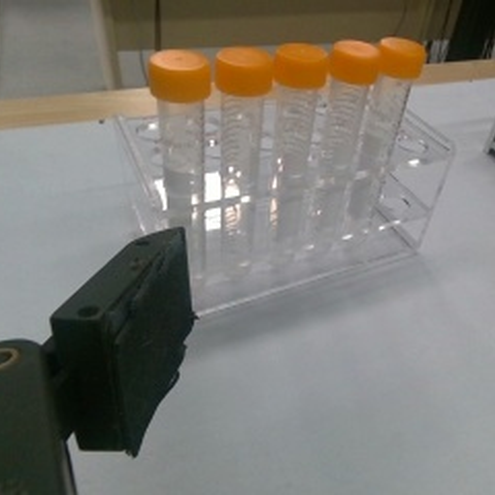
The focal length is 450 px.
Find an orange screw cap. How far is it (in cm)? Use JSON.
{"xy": [178, 73], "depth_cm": 14.4}
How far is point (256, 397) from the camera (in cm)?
19.1
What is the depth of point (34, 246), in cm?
24.2
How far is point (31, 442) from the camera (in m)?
0.047
